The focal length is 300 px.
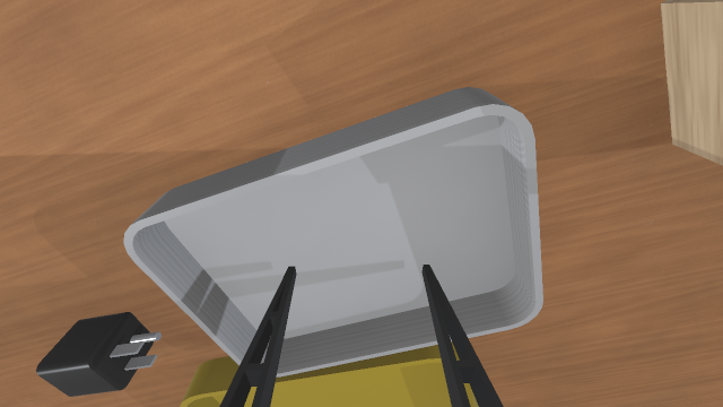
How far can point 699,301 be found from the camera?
179 mm

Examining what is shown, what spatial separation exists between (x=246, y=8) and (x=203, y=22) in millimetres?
16

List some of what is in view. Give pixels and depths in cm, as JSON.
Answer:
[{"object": "charger", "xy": [98, 355], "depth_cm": 15.8}, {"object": "tray", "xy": [359, 234], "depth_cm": 14.7}]

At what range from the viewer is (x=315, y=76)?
112 millimetres

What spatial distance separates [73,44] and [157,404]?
26.0 centimetres

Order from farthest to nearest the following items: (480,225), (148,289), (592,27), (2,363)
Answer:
(2,363) > (148,289) > (480,225) > (592,27)

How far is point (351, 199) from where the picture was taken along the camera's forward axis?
5.39 inches

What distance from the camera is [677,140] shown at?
123mm

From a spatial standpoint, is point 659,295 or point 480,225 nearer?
point 480,225

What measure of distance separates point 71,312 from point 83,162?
112 mm

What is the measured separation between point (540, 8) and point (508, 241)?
0.320 feet

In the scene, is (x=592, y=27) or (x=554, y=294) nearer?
(x=592, y=27)

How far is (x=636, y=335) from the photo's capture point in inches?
7.71

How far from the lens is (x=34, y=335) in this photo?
19.3 cm

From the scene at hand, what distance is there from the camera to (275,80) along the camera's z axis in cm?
11.3

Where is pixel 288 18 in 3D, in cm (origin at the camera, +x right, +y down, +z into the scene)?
(-2.4, -6.2, 10.2)

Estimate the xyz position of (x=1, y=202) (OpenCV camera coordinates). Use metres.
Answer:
(-0.166, 0.000, 0.141)

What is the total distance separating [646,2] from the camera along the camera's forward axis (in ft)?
0.329
